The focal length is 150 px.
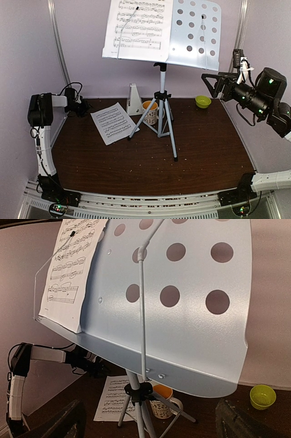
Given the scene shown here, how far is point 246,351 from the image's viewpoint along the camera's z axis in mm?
98

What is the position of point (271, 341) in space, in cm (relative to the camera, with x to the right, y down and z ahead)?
(47.8, 5.3, 46.4)

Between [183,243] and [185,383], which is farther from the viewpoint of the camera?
[183,243]

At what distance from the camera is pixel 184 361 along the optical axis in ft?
0.41

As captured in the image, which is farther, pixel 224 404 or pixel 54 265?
pixel 54 265

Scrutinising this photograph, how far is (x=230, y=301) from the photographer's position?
0.345 feet

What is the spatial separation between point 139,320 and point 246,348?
0.10m

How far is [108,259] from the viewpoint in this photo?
7.15 inches

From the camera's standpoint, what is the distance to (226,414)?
0.07 m

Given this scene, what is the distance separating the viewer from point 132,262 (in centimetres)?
16.0

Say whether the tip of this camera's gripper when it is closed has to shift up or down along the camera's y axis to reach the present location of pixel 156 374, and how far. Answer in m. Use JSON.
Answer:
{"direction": "up", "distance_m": 0.020}

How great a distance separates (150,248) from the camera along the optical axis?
0.480 feet

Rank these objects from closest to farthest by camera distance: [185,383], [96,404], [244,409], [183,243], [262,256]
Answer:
[185,383] → [183,243] → [262,256] → [244,409] → [96,404]

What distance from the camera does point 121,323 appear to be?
168mm

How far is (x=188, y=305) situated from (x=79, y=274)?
0.565 ft

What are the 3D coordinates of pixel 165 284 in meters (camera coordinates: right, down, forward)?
(0.016, -0.039, 0.137)

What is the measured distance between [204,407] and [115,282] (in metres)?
0.57

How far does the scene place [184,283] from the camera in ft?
0.42

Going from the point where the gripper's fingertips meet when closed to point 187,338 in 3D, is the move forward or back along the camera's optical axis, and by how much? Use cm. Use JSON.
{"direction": "forward", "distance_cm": 3.3}

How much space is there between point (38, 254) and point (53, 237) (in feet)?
0.46

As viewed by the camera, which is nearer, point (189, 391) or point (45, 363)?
point (189, 391)

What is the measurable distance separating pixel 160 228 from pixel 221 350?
0.13 metres

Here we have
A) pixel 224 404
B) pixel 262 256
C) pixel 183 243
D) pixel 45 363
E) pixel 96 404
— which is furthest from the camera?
pixel 45 363

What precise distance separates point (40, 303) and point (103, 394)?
1.868 feet

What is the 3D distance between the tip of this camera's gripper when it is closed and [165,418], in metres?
0.51

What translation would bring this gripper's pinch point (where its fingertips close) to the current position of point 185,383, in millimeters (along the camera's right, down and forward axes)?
(25, -15, 10)

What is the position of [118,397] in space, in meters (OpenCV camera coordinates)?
(-0.140, 0.328, 0.664)
